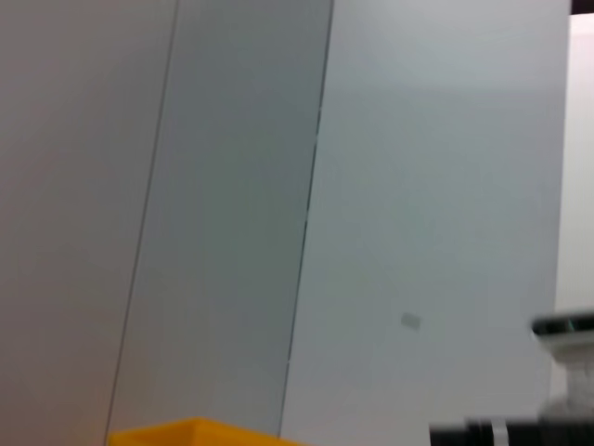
the spot at pixel column 180, row 141 observed depth (m): 0.675
the spot at pixel column 494, row 154 camera range (m): 0.917
distance camera to the spot at pixel column 125, row 387 (m): 0.618
